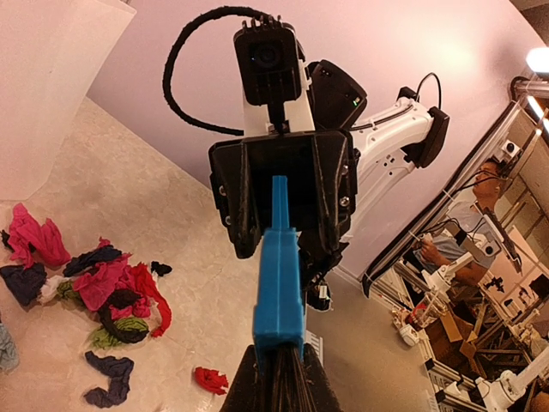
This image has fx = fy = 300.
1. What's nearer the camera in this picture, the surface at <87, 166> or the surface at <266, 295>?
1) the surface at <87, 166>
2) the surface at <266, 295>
2
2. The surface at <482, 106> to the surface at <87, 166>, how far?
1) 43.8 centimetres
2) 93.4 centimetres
2
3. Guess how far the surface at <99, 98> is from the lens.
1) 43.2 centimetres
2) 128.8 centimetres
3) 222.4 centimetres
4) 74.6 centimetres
4
